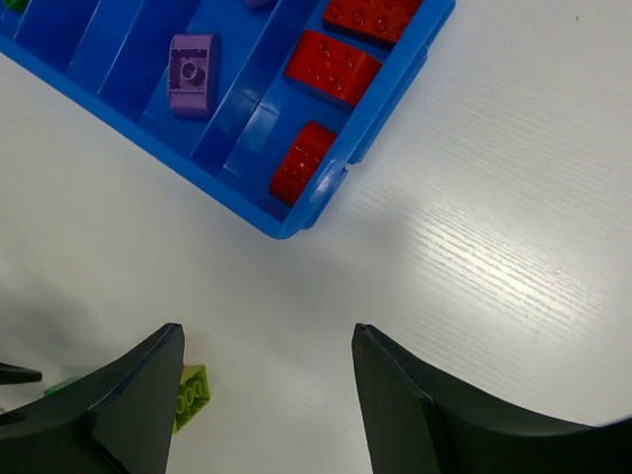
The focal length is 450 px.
In this shot, which object is farther from the gripper's fingertips, the blue tray at (96, 41) or the green brick at (194, 395)?
=> The blue tray.
Answer down or up: on screen, which way is the green brick at (194, 395) from the purple brick at (194, 53)?
=> Down.
Could you check whether the gripper is right or left of the purple brick at (194, 53) in this image?
=> Right.
Does a forward translation of 33 cm carry the gripper's fingertips past the point level with the purple brick at (194, 53)?
=> Yes.
